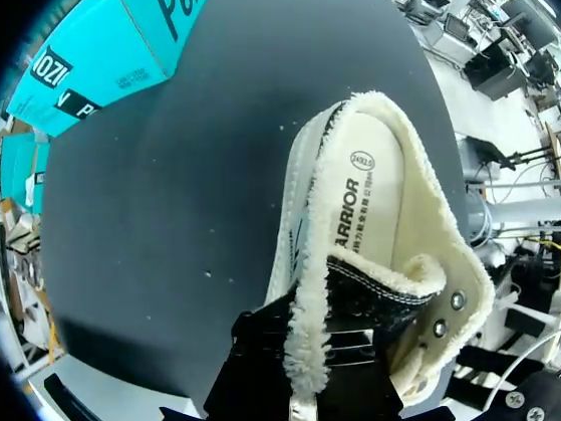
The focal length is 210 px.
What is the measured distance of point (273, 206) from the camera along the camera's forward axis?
19.1 cm

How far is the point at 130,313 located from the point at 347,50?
0.417 meters

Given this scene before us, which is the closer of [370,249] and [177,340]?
[370,249]

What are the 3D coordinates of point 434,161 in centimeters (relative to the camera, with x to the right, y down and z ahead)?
(18.8, -6.4, 20.8)

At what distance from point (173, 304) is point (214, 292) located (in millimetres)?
48

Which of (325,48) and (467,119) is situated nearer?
(325,48)

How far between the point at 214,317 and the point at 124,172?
179 mm

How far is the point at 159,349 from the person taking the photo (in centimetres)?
16.8

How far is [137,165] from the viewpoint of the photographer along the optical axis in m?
0.187

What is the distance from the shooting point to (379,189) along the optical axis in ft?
0.429

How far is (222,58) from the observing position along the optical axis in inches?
8.07

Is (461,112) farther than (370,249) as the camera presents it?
Yes

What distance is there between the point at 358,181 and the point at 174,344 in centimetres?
23.2

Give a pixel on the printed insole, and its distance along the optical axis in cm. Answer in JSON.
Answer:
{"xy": [360, 204], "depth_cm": 13.0}

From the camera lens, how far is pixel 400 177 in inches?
5.16

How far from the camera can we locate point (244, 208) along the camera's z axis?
0.189 metres

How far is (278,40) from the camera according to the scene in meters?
0.212

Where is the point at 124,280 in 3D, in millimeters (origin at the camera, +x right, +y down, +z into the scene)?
(-170, 72, 174)
